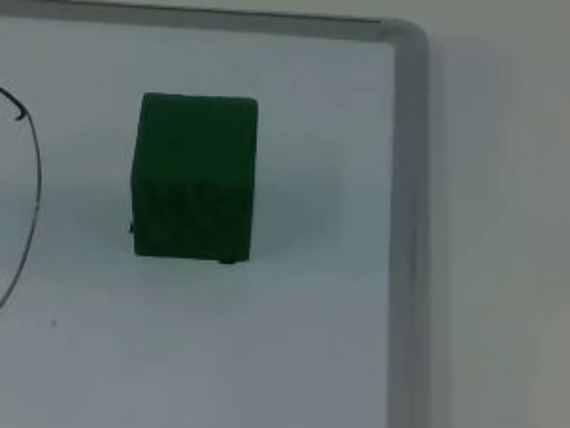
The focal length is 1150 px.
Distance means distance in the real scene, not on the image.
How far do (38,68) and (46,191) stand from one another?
8.6 centimetres

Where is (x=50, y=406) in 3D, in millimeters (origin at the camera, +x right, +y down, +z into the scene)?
(-89, 73, 432)

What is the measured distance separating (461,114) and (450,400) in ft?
0.548

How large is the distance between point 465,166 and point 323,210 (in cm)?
7.3

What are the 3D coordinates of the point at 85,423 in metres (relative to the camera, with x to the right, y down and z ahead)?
(-0.075, 0.079, 0.427)

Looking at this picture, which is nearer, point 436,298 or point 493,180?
point 436,298

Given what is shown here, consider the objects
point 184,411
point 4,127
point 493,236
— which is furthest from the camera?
point 4,127

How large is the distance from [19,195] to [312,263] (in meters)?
0.135

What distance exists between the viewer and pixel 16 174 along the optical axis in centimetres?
51.7

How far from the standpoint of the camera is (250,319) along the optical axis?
1.525 feet

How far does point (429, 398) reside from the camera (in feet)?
1.455

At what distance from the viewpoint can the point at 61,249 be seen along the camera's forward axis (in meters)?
0.487

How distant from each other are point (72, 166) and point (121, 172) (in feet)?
0.075

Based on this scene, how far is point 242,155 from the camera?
1.494 feet

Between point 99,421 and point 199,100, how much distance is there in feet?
0.456

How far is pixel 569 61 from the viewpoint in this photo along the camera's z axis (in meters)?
0.589

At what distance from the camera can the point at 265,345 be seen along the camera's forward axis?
456 millimetres

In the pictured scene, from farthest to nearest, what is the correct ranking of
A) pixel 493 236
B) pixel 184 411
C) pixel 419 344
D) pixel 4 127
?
1. pixel 4 127
2. pixel 493 236
3. pixel 419 344
4. pixel 184 411

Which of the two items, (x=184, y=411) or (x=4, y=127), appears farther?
(x=4, y=127)

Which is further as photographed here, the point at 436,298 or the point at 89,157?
the point at 89,157

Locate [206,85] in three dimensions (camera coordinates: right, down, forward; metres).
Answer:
(-0.038, -0.063, 0.564)

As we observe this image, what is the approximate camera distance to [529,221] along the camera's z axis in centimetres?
51.2

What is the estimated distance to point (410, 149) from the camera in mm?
537
